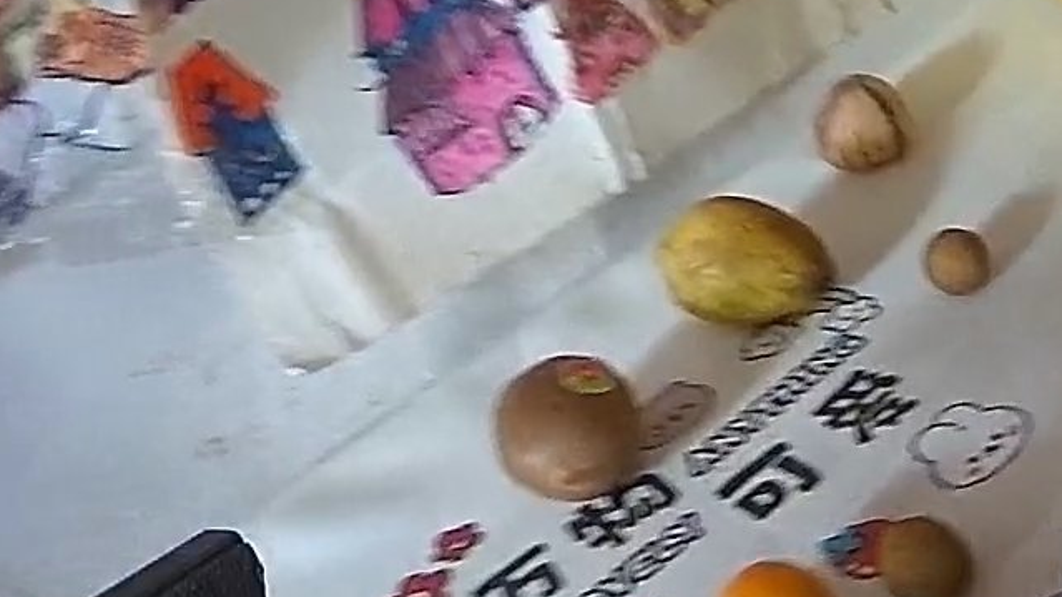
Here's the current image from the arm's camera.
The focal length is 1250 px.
(1) What's the actual width across the brownish round fruit located at (x=562, y=421)?
a. 0.056 metres b. 0.027 metres c. 0.018 metres d. 0.039 metres
Solution: a
(2) Say the depth of the small brown fruit located at (x=866, y=113).
a. 0.582 metres b. 0.282 metres
Solution: a
